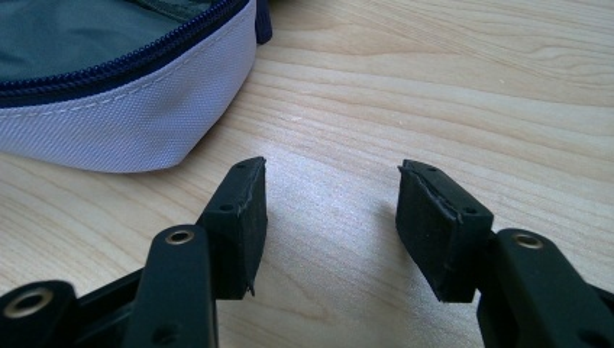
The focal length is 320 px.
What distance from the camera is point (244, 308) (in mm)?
96

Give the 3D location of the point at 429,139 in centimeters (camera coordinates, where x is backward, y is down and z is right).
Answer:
(-12.7, -1.4, 5.0)

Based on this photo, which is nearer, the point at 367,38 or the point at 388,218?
the point at 388,218

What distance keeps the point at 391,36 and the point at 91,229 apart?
0.509 feet

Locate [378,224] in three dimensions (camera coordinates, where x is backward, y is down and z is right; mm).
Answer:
(-110, 18, 25)

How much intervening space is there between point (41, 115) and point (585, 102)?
0.651ft

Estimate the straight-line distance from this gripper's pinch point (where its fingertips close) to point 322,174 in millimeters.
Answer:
10

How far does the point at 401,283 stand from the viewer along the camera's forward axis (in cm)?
10.0

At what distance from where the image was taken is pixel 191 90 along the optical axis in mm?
100

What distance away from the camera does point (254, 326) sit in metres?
0.09

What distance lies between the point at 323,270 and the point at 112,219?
76 millimetres

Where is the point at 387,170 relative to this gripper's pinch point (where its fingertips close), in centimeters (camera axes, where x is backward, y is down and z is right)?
(-0.8, -0.8, 2.2)

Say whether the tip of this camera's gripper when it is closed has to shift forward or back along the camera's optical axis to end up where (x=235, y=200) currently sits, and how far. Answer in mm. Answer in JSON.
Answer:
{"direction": "back", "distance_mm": 40}

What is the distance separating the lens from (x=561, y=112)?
0.441 ft

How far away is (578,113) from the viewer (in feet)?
0.44

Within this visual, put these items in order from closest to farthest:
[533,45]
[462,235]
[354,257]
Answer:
1. [462,235]
2. [354,257]
3. [533,45]

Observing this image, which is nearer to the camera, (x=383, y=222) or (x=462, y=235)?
(x=462, y=235)

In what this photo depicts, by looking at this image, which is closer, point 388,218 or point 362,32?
point 388,218

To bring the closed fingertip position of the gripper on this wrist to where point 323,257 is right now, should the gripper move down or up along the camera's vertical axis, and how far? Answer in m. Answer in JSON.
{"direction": "down", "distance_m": 0.021}

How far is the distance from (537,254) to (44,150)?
125mm

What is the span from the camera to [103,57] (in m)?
0.13

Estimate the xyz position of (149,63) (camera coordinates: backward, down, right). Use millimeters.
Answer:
(-82, -29, -41)

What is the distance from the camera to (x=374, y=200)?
0.11 metres

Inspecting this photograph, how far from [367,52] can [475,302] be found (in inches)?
4.53

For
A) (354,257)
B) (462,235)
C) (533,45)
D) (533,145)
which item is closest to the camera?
(462,235)

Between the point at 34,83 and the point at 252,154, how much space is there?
68 millimetres

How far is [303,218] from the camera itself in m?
0.11
